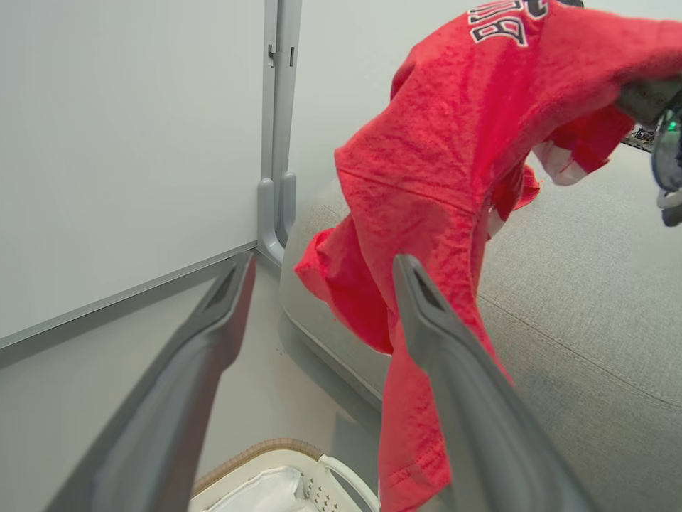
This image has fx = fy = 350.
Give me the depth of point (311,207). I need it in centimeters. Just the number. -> 55.1
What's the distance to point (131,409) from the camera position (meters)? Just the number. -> 0.059
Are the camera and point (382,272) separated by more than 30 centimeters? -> no
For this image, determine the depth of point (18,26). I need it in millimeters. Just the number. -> 384
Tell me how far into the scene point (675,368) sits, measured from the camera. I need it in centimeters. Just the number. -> 32.7
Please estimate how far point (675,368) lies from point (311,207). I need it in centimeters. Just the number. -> 46.5
